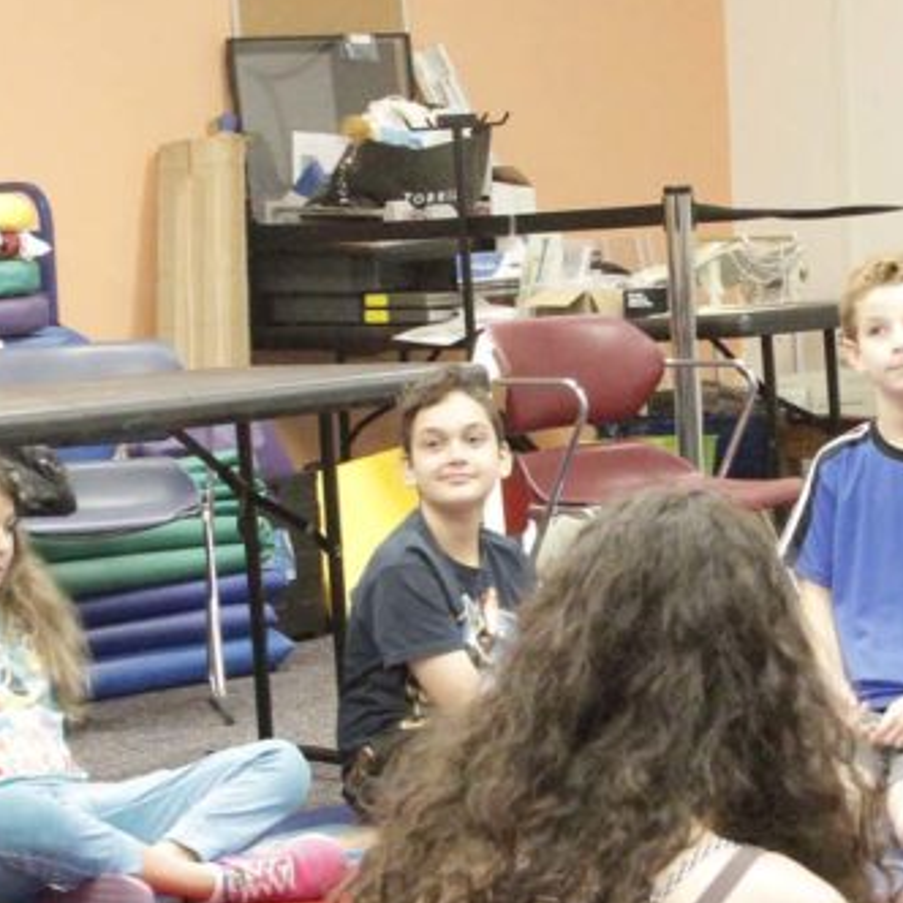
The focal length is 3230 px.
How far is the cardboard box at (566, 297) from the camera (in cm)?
773.0
